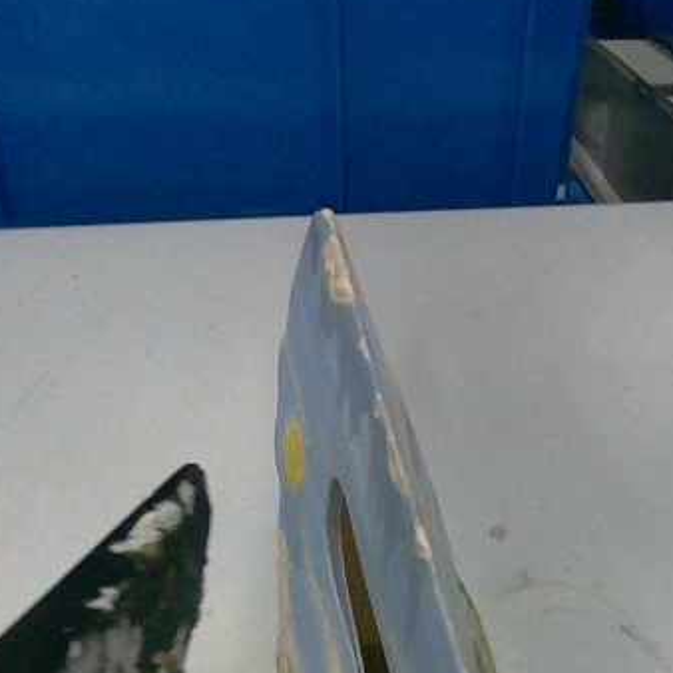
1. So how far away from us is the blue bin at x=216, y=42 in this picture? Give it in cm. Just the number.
40.5
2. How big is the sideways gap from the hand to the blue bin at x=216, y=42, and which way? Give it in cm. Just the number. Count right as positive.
-10.9
